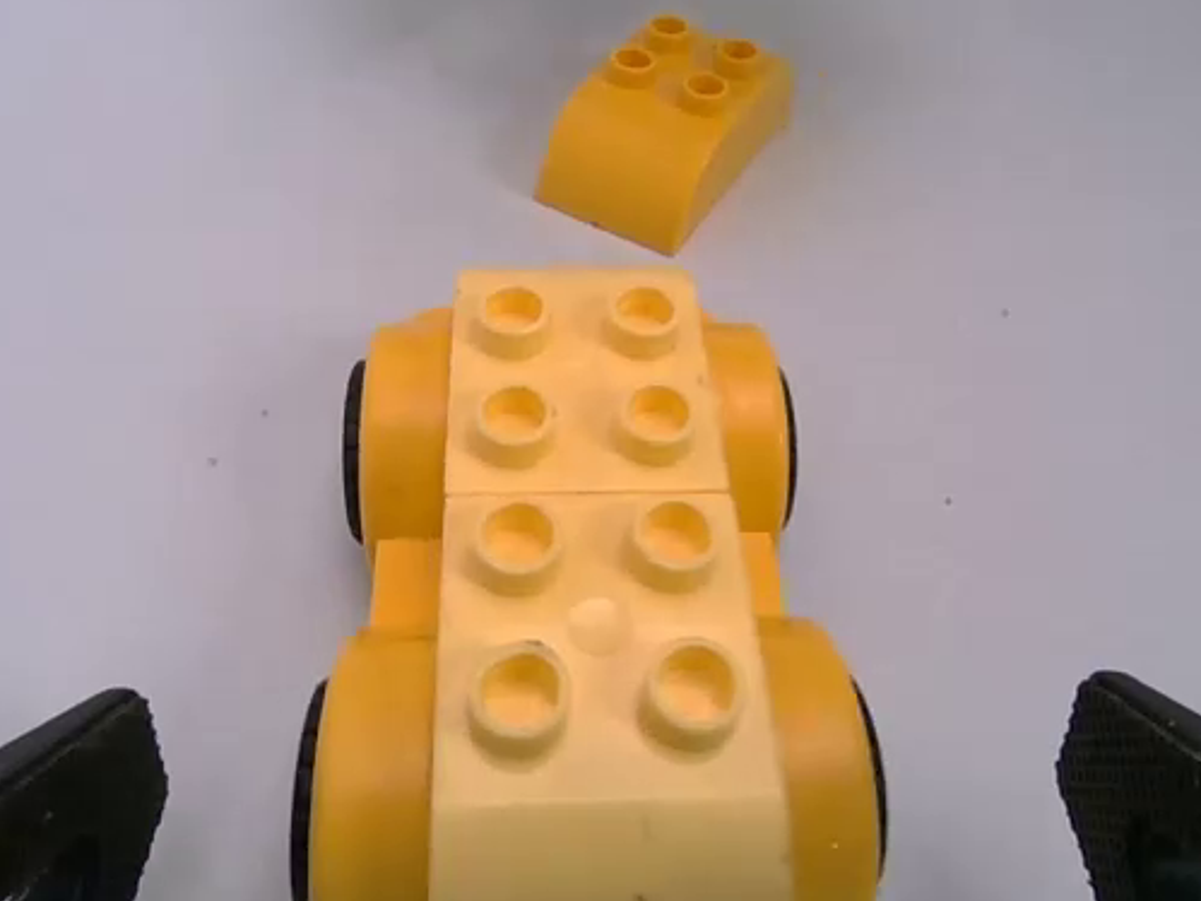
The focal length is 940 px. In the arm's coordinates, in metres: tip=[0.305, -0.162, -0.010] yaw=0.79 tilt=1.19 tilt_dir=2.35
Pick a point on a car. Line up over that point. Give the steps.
Car: pixel (583, 615)
Spot straight below the gripper: (612, 735)
Error right in the image ~ -0.003 m
Error up in the image ~ 0.008 m
Image right, in the arm's axes = (cos(yaw), sin(yaw)) = (cos(0.79), sin(0.79)) = (0.704, 0.710)
Image up, in the arm's axes = (-sin(yaw), cos(yaw)) = (-0.710, 0.704)
Move = error right * image right + error up * image up = -0.003 * (0.704, 0.710) + 0.008 * (-0.710, 0.704) = (-0.008, 0.004) m
Goal = tip + move = (0.305, -0.162) + (-0.008, 0.004) = (0.297, -0.158) m
Distance to move = sqrt((-0.008)**2 + 0.004**2) = 0.009 m
Lined up before moving (within 0.02 m)? 0.009 < 0.02, so yes
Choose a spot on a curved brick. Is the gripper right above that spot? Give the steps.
Curved brick: pixel (665, 136)
Spot straight below the gripper: (612, 735)
Error right in the image ~ 0.011 m
Error up in the image ~ 0.119 m
Image right, in the arm's axes = (cos(yaw), sin(yaw)) = (cos(0.79), sin(0.79)) = (0.704, 0.710)
Image up, in the arm's axes = (-sin(yaw), cos(yaw)) = (-0.710, 0.704)
Move = error right * image right + error up * image up = 0.011 * (0.704, 0.710) + 0.119 * (-0.710, 0.704) = (-0.077, 0.092) m
Goal = tip + move = (0.305, -0.162) + (-0.077, 0.092) = (0.228, -0.070) m
Distance to move = sqrt((-0.077)**2 + 0.092**2) = 0.120 m
Lined up (within 0.02 m)? 0.120 >= 0.02, so no
